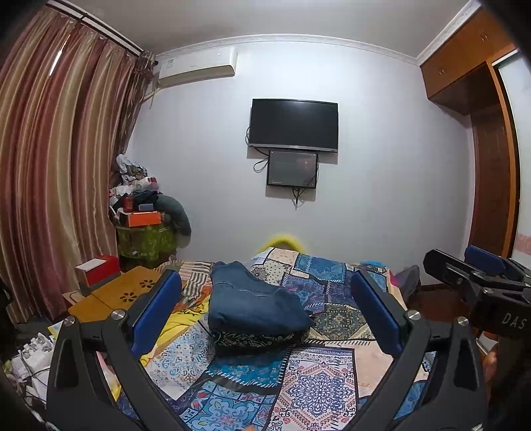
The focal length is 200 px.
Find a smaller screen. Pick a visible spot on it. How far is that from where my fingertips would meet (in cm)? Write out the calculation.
Where the fingertips would meet: pixel (266, 266), depth ≈ 13.1 cm
Smaller screen: pixel (292, 169), depth ≈ 157.5 cm
Forward = object depth − fingertip depth = 157.5 − 13.1 = 144.4 cm
Right of the fingertips ≈ 20.3 cm
Down from the fingertips ≈ -38.5 cm
Total distance = √(forward² + right² + down²) = √(144.4² + 20.3² + (-38.5)²) = 150.8 cm
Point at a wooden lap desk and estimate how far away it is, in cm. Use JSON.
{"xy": [122, 292], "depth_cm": 67.0}
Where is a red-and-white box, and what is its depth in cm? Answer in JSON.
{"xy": [98, 270], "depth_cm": 77.9}
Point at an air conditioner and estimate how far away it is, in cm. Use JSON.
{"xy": [196, 68], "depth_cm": 151.8}
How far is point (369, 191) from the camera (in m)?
1.594
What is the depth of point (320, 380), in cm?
32.7
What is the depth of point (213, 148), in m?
1.706
